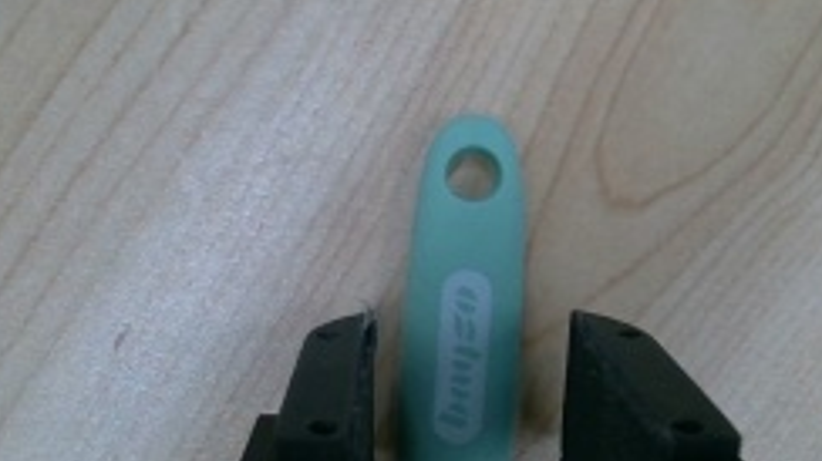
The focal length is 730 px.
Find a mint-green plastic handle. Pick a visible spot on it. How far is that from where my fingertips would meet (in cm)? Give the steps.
Where the fingertips would meet: at (456, 382), depth ≈ 11.4 cm
Mint-green plastic handle: at (466, 254), depth ≈ 10.6 cm
Ahead = object depth − fingertip depth = 10.6 − 11.4 = -0.8 cm
Right of the fingertips ≈ 0.1 cm
Down from the fingertips ≈ -1.9 cm
Straight-line distance = √(ahead² + right² + down²) = √((-0.8)² + 0.1² + (-1.9)²) = 2.1 cm
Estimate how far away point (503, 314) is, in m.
0.107
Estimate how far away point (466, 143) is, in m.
0.107
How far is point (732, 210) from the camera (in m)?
0.113
